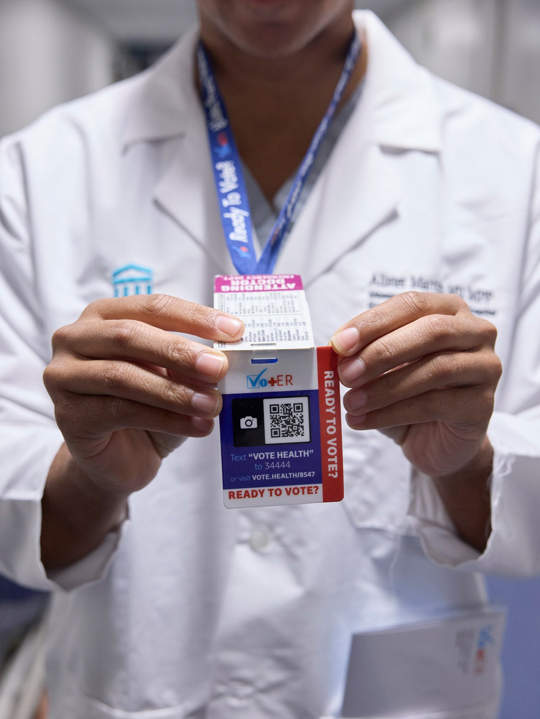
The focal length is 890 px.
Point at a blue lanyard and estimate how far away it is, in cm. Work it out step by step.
Pixel: (236, 177)
Edge pixels: (238, 272), (355, 32)
Size in pixels = √((355 - 238)² + (272 - 32)²) = 267 px
Physical size ≈ 22.1 cm
Depth = focal length × physical size / size in pixels = 890 × 22.1 / 267 = 73.7 cm
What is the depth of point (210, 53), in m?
0.832
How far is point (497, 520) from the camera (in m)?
0.696
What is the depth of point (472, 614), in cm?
76.1
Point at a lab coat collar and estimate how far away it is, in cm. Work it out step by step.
Pixel: (380, 93)
Edge pixels: (138, 95), (434, 93)
Size in pixels = √((434 - 138)² + (95 - 93)²) = 296 px
Physical size ≈ 26.9 cm
Depth = focal length × physical size / size in pixels = 890 × 26.9 / 296 = 80.9 cm
